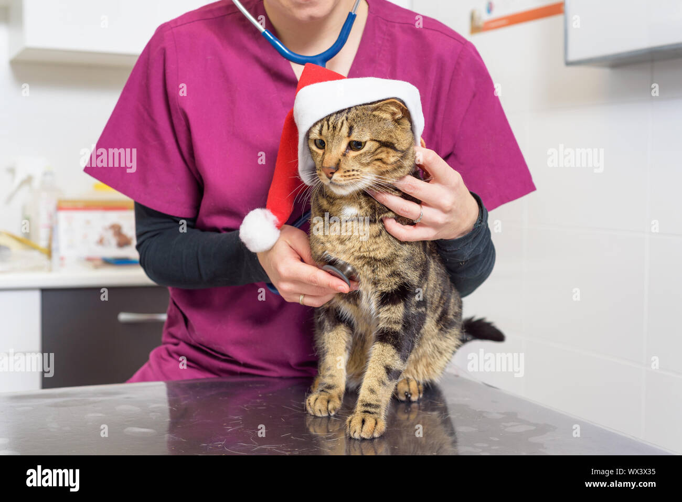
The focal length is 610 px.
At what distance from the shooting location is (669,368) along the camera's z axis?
1510 mm

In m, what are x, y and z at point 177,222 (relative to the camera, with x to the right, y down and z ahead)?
(-0.32, -0.05, 1.18)

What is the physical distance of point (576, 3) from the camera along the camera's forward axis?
155 centimetres

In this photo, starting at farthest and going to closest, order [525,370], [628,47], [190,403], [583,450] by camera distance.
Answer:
[525,370] → [628,47] → [190,403] → [583,450]

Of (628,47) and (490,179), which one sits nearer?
(490,179)

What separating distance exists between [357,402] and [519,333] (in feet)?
3.92

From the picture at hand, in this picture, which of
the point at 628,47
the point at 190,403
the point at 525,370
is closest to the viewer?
the point at 190,403

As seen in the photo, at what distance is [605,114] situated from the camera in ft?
5.41

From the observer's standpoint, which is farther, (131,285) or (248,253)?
(131,285)

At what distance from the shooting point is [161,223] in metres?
1.17

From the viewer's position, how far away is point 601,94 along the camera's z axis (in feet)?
5.44

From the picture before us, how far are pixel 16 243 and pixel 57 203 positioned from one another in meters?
0.19

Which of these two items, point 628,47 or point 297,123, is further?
point 628,47

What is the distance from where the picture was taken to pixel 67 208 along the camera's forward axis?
2.16m

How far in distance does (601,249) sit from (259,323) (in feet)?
3.37

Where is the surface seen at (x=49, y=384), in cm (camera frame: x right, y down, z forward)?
(-92, 42, 193)

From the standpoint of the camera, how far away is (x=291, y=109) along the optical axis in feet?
3.21

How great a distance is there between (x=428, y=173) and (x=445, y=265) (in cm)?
21

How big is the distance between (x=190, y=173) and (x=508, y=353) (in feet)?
4.25

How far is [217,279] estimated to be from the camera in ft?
3.51

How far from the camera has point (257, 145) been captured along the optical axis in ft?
3.60

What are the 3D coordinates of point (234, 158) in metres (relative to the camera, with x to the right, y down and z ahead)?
(-0.19, -0.17, 1.10)

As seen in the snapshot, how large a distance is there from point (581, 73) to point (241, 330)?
4.01 feet
